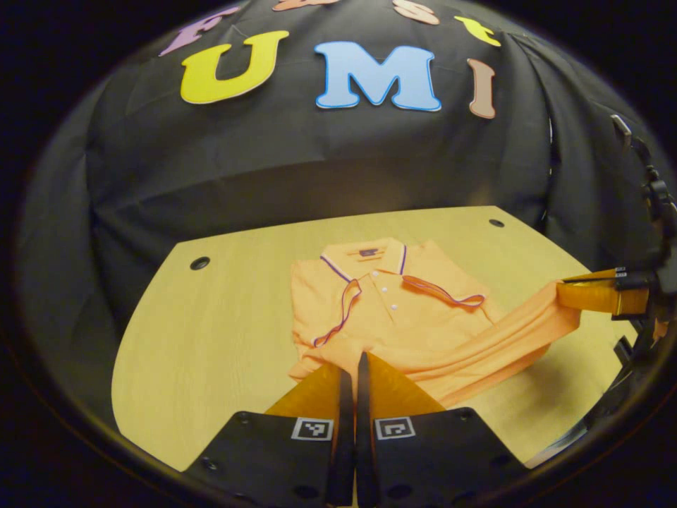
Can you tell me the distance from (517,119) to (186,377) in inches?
50.17

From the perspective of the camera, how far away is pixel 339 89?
0.464 meters

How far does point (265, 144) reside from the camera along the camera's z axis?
527 mm

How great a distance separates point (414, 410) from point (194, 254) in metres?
0.625

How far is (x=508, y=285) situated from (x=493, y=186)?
57.1 cm

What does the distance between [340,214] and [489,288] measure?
0.478 m

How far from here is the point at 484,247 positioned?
47.6 centimetres

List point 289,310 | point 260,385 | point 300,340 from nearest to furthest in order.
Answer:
point 260,385
point 300,340
point 289,310

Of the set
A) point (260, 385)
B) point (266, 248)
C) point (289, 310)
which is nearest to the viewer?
point (260, 385)

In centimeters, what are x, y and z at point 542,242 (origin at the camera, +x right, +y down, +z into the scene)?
(61.3, -4.5, 47.2)

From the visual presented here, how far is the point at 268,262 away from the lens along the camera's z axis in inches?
18.48

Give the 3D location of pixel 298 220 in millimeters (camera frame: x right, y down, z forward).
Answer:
(-121, -114, 666)

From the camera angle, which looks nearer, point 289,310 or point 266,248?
point 289,310

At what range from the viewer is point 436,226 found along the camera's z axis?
0.578 metres

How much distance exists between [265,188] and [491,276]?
2.032 ft

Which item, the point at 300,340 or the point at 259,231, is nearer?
the point at 300,340

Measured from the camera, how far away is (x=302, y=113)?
496 mm

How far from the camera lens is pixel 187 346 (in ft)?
0.894

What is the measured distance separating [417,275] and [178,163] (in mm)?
725

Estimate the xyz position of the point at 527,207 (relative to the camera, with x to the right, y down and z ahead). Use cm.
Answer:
(83.4, -24.6, 72.0)

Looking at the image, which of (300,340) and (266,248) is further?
(266,248)

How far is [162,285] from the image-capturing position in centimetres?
40.9

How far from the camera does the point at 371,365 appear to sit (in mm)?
116
